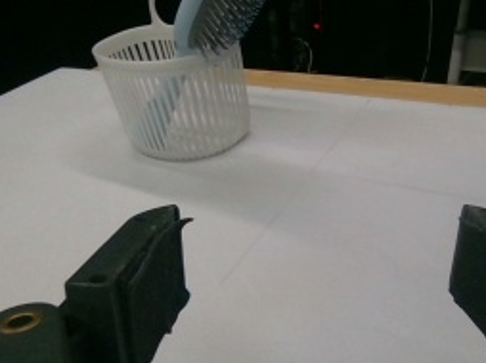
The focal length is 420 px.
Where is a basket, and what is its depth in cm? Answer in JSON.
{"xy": [178, 96], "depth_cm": 33.5}
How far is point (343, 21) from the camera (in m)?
1.834
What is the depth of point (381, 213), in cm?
29.2
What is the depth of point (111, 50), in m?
0.391
